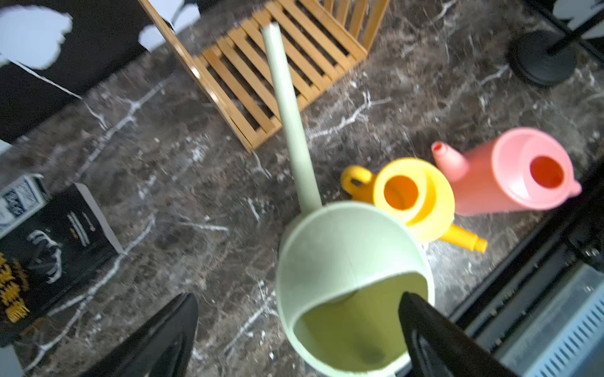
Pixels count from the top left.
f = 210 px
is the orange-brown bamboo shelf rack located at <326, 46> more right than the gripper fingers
Yes
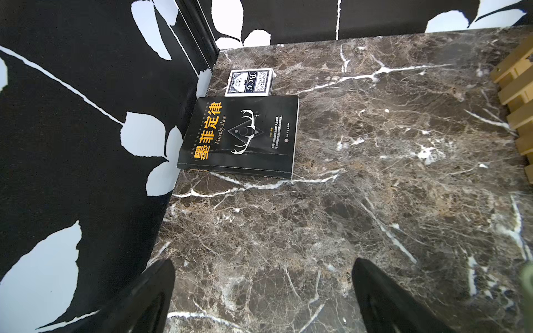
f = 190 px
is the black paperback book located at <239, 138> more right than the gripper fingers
No
